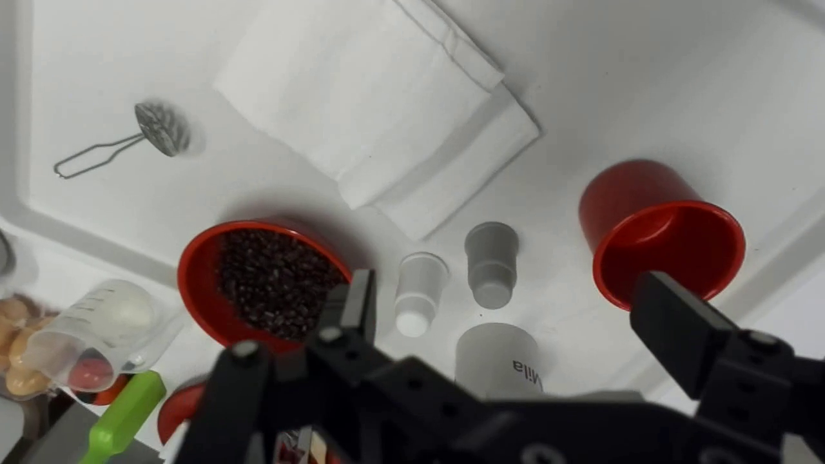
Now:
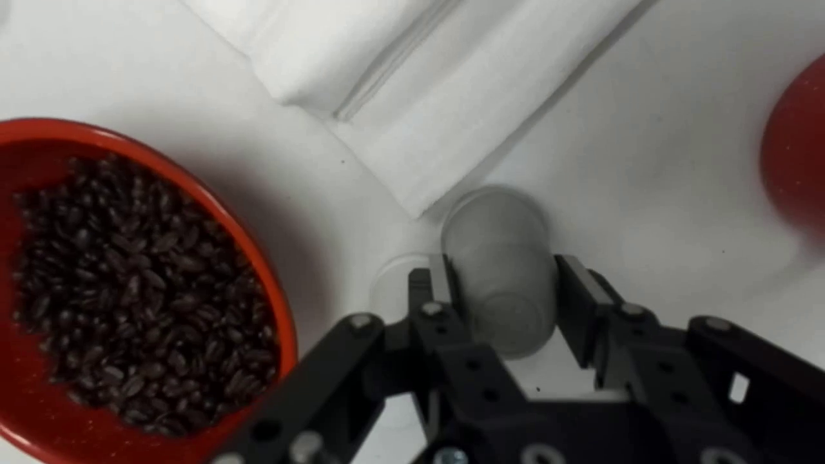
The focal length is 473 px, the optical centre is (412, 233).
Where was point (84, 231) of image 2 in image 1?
[250, 249]
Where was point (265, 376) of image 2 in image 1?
hidden
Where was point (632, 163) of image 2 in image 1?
[520, 216]
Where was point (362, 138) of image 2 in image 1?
[388, 207]
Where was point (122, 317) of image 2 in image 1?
[269, 287]
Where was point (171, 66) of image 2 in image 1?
[290, 171]
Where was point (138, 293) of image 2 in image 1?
[278, 277]
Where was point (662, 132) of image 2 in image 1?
[533, 203]
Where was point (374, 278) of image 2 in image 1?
[396, 266]
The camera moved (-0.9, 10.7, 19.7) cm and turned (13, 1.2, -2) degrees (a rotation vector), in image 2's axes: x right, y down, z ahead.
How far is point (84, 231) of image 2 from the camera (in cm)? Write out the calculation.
In image 1: (250, 249)
Lens distortion: small
Corrected for the turn = (250, 249) rotated by (-13, -1.2, 2) degrees = (231, 354)
Disparity in x = 231 − 84 = 147 px
Pixels from centre = 231 − 412 = -181 px
Depth = (focal length × move right − pixels from centre × move ahead) ÷ disparity = (473 × (-0.9) − (-181) × 19.7) ÷ 147 = (-425.7 − (-3565.7)) ÷ 147 = 3140 ÷ 147 = 21.4 cm
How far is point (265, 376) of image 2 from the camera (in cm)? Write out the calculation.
In image 1: hidden, so can't triangulate
Depth by eye ≈ 21.1 cm
